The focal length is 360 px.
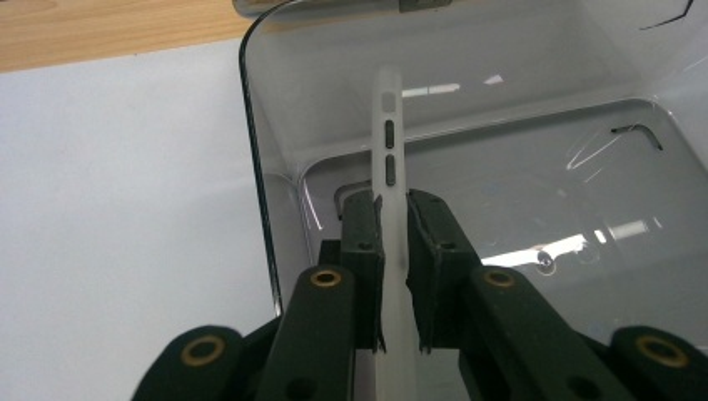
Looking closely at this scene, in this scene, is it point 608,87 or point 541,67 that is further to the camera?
point 608,87

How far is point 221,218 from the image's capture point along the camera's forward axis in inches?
7.43

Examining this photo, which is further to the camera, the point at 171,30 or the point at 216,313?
the point at 171,30

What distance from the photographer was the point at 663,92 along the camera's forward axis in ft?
0.723

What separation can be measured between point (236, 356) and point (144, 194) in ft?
0.552

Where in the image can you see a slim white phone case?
[388,126]

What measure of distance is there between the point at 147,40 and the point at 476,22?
0.774 feet

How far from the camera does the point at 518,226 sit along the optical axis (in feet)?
0.612

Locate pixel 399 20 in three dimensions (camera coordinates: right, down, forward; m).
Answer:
(0.016, -0.064, 0.129)

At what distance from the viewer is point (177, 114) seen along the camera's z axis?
0.213 meters

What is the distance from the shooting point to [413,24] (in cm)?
13.3

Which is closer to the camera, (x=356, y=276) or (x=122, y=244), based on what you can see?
(x=356, y=276)

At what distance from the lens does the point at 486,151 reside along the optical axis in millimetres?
204

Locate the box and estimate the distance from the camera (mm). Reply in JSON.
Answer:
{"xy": [503, 191], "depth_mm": 194}

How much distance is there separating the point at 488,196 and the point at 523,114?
59 millimetres

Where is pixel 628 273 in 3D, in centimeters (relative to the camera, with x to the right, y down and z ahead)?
(13.5, 3.6, 17.7)

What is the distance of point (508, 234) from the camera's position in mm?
185

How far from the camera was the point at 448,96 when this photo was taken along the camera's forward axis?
19.0cm

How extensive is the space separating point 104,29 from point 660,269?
0.383m
